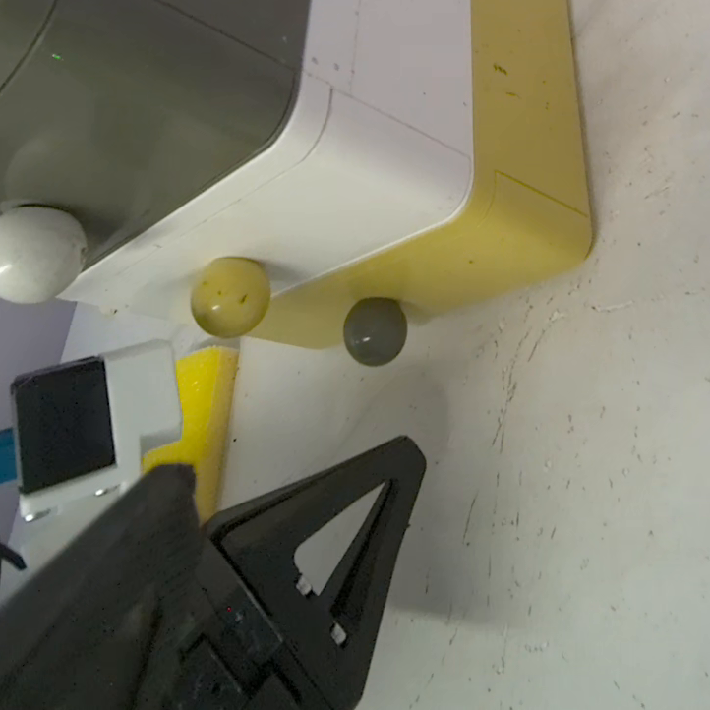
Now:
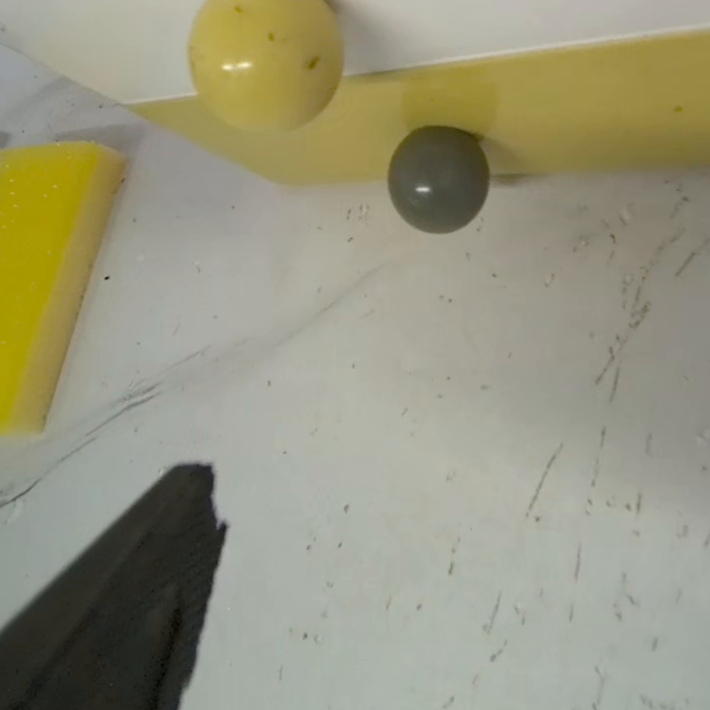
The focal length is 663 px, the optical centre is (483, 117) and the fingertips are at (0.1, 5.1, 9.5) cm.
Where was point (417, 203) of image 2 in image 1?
[361, 350]
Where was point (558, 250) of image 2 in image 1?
[468, 358]
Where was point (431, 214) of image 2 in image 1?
[373, 355]
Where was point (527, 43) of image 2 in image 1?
[360, 255]
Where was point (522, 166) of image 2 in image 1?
[424, 311]
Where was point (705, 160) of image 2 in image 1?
[530, 280]
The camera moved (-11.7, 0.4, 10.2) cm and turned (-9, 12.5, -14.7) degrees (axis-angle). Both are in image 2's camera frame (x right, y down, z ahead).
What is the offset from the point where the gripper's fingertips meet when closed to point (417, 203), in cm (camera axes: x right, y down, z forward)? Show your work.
Match in image 1: (361, 350)
Lens distortion: small
Corrected for the turn = (361, 350) rotated by (9, -12.5, 14.7) degrees = (166, 194)
Disparity in x = 166 − 417 = -251 px
Pixels from centre = 166 − 483 = -317 px
Depth = (focal length × move right − pixels from centre × move ahead) ÷ disparity = (663 × (-11.7) − (-317) × 10.2) ÷ (-251) = (-7757.1 − (-3233.4)) ÷ (-251) = -4523.7 ÷ (-251) = 18.0 cm
Right of the camera = (x − centre x) × depth ÷ focal length = (417 − 483) × 18.0 ÷ 663 = -1.8 cm
Down from the camera = (y − centre y) × depth ÷ focal length = (203 − 117) × 18.0 ÷ 663 = 2.3 cm
From the fingertips = (right, down, depth) − fingertips = (-1.8, 2.3, 18.0) − (0.1, 5.1, 9.5) = (-1.9, -2.8, 8.5) cm
If I closed now, would that point be between the fingertips? no
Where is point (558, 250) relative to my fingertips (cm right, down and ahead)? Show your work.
Match in image 1: (468, 358)
Lens distortion: small
Corrected for the turn = (468, 358) rotated by (9, -12.5, 14.7) degrees = (277, 223)
Disparity in x = 277 − 558 = -281 px
Pixels from centre = 277 − 483 = -206 px
Depth = (focal length × move right − pixels from centre × move ahead) ÷ disparity = (663 × (-11.7) − (-206) × 10.2) ÷ (-281) = (-7757.1 − (-2101.2)) ÷ (-281) = -5655.9 ÷ (-281) = 20.1 cm
Right of the camera ≈ 2.3 cm
Down from the camera ≈ 3.8 cm
From the fingertips = (right, down, depth) − fingertips = (2.3, 3.8, 20.1) − (0.1, 5.1, 9.5) = (2.2, -1.3, 10.6) cm
If I closed now, would that point be between the fingertips? no
